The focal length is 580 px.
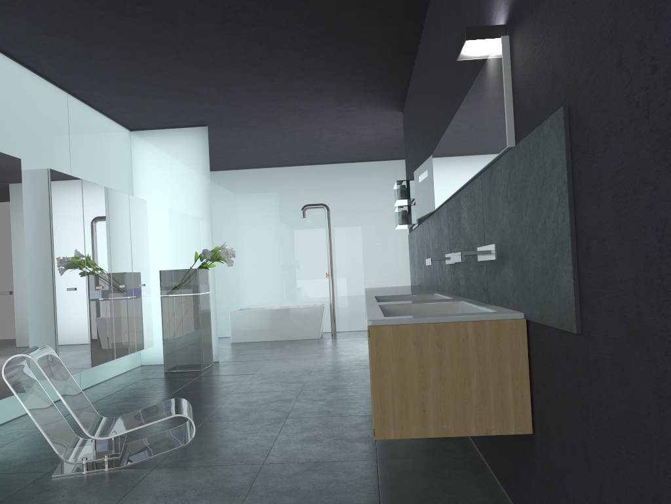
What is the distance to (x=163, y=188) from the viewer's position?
933 cm

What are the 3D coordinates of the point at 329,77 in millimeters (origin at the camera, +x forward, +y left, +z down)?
(7327, 79, -2362)

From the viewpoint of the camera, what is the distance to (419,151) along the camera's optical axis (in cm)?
697

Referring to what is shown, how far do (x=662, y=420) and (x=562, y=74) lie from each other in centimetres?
123

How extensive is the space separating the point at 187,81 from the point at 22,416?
427 cm

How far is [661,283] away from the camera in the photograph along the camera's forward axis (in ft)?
4.82

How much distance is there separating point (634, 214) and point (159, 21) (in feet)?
16.8

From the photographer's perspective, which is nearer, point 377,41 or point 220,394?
point 377,41

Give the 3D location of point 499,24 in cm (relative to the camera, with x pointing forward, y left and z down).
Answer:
(292, -83, -121)

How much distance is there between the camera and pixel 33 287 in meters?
6.11

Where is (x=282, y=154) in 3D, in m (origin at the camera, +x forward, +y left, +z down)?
(11.83, 1.09, -2.24)

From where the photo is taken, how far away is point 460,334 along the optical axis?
270 centimetres

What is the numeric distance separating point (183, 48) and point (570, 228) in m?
5.30

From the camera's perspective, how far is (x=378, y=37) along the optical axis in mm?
6172

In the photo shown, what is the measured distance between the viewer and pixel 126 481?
388 centimetres

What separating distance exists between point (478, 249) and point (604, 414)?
5.99ft

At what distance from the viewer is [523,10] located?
251 centimetres

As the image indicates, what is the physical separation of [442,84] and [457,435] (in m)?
3.21

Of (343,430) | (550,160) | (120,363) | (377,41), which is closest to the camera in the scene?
(550,160)

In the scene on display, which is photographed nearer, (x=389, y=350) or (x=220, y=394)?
(x=389, y=350)

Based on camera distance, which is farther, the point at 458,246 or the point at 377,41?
the point at 377,41

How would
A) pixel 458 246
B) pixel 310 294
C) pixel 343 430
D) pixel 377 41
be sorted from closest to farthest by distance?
pixel 458 246 < pixel 343 430 < pixel 377 41 < pixel 310 294

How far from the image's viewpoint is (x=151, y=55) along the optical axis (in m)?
6.33
